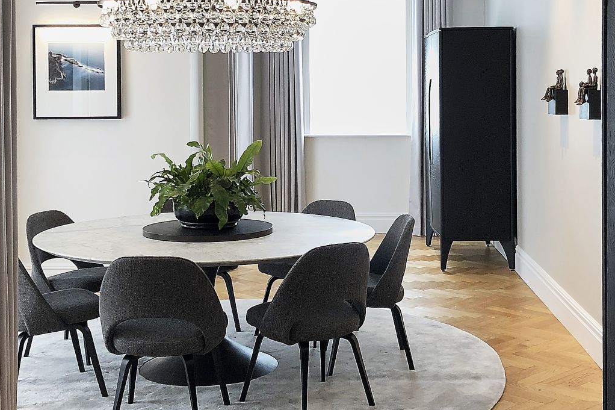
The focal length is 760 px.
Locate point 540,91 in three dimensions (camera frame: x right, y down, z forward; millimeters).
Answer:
(1524, -740, 4930)

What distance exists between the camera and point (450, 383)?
132 inches

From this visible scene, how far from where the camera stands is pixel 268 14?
365 centimetres

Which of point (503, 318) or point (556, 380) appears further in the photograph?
point (503, 318)

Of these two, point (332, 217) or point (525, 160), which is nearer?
point (332, 217)

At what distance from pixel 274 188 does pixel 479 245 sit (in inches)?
81.0

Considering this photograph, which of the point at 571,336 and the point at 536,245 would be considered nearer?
the point at 571,336

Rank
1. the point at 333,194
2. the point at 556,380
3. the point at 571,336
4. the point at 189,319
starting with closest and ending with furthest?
1. the point at 189,319
2. the point at 556,380
3. the point at 571,336
4. the point at 333,194

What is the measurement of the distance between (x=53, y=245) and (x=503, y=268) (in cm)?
382

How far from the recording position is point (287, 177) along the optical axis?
7.42 metres

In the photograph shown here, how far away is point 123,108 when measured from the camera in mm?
5506

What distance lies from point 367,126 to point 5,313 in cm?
633

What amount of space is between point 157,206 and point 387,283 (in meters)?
1.09

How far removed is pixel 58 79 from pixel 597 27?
364 centimetres

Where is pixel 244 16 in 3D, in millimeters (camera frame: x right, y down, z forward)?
(-301, -903, 3626)

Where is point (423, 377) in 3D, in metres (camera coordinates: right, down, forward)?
(0.53, 0.78, 3.44)

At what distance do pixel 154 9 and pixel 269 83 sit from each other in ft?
12.4

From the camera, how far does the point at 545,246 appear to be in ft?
16.0

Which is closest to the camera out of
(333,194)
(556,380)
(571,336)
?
(556,380)

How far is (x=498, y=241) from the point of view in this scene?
20.8 feet

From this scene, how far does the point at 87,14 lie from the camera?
17.6ft

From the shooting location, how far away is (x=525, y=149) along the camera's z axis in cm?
546

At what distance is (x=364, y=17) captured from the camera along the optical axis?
24.5 ft
